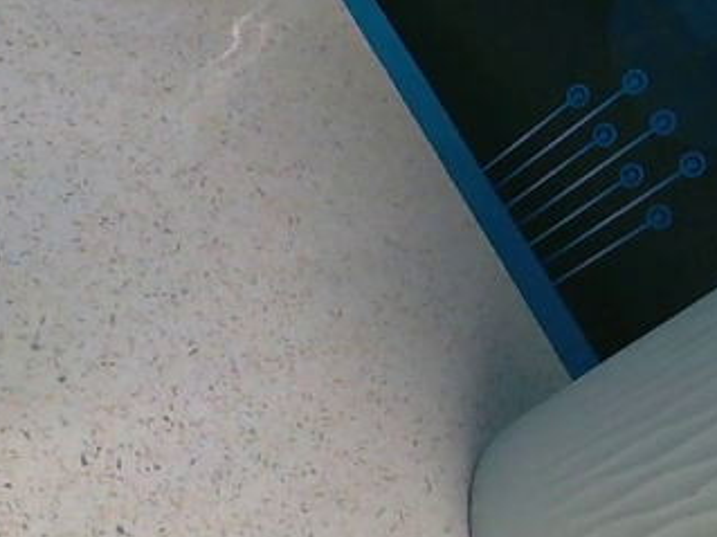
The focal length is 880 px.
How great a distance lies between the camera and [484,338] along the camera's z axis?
0.592 meters

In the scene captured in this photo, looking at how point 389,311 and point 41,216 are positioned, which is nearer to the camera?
point 41,216

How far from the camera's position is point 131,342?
1.283 feet

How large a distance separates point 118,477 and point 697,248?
0.464m

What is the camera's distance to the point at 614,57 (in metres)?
0.671

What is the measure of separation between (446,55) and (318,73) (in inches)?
6.39

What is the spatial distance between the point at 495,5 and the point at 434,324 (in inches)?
11.85

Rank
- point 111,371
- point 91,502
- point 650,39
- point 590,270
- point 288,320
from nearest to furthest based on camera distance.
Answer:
point 91,502 → point 111,371 → point 288,320 → point 650,39 → point 590,270

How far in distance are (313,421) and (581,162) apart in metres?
0.354

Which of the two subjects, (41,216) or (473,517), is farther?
(473,517)

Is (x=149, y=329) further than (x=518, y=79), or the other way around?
(x=518, y=79)

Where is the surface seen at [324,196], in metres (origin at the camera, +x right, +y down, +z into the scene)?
(-0.022, -0.045, 0.556)

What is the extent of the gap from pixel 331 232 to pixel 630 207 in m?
0.257

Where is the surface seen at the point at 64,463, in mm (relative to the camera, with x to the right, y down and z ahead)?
(-117, 78, 336)

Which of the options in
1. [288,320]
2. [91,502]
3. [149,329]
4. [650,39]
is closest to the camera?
[91,502]

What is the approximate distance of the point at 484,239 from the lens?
665 millimetres

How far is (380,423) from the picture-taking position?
0.476 meters

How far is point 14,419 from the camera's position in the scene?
1.087 ft

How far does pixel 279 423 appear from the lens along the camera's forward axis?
1.398 ft

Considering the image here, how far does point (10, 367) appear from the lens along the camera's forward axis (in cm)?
34.2

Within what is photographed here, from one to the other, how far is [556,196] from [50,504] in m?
0.495

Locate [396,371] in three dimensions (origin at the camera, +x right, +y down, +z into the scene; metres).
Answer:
(0.021, 0.060, 0.510)

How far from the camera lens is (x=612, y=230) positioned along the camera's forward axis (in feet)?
2.248
